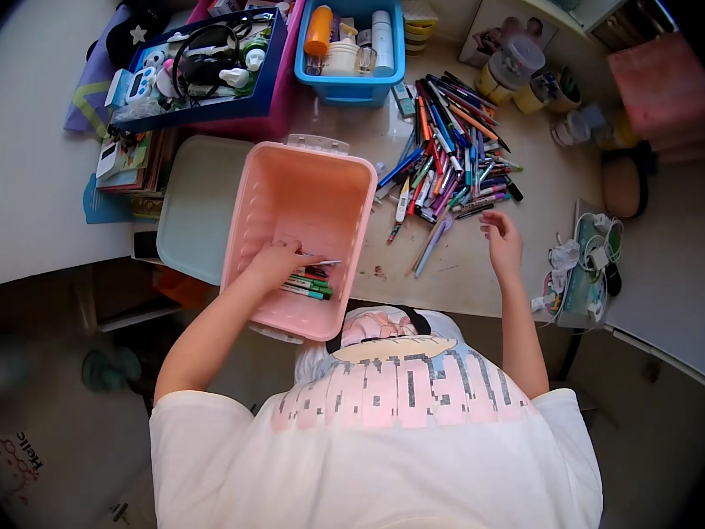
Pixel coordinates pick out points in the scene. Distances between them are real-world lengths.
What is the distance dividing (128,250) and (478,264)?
0.967 m

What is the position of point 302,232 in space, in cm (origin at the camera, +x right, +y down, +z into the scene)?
(-10.9, -7.1, 58.7)

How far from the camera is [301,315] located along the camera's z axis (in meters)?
0.483

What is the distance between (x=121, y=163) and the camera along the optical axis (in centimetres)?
40.3

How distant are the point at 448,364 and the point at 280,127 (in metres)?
0.548

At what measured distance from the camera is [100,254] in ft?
1.851

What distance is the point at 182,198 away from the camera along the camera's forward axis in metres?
0.504

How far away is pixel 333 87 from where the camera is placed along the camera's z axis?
41.2 cm

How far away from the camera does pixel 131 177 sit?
16.41 inches

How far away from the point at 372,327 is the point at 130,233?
73.4 cm

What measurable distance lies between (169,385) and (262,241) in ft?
1.064

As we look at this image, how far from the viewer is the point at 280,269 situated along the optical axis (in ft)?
1.502

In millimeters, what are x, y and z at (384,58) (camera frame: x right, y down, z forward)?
(65, -390, 403)

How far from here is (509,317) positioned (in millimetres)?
371

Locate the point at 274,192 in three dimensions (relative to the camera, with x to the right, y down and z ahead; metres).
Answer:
(-0.168, -0.156, 0.555)

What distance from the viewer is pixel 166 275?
1.032m

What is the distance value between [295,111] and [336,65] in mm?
188

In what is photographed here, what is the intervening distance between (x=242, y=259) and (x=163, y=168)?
0.332 meters
